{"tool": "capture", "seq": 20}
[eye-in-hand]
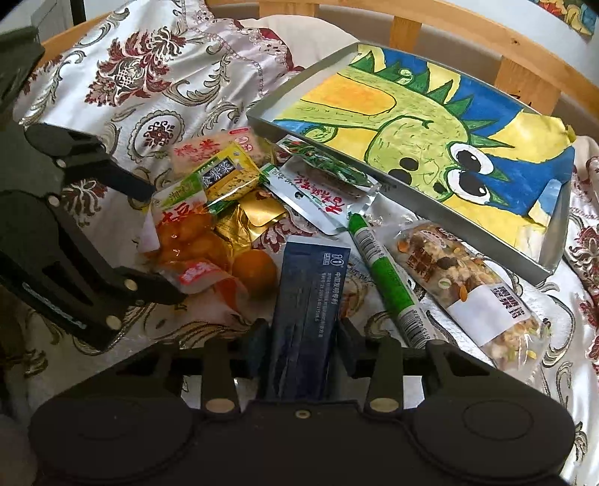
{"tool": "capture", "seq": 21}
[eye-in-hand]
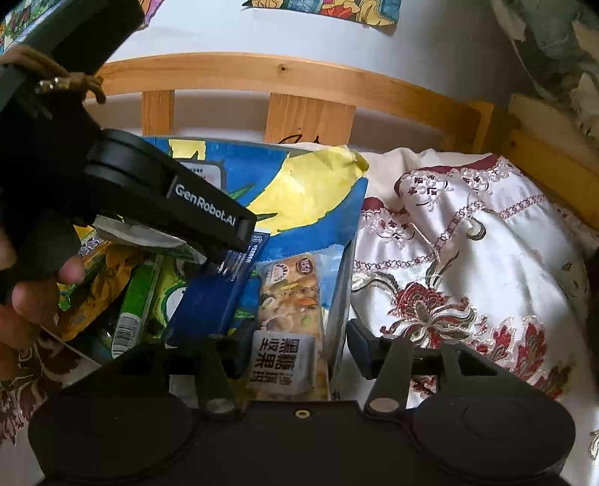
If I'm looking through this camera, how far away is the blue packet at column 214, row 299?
172 millimeters
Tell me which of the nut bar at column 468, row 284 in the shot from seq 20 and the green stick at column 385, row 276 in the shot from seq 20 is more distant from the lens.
The green stick
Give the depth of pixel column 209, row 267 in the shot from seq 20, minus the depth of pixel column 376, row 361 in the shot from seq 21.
75 millimeters
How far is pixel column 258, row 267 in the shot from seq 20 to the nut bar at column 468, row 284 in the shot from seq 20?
142 millimeters
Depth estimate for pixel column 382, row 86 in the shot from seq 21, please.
323 millimeters
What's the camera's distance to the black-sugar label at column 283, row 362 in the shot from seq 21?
118 millimeters
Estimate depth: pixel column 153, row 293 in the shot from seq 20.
138 millimeters
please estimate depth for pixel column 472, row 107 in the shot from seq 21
339 millimeters
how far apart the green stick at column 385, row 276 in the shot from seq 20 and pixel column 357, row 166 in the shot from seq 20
105 millimeters
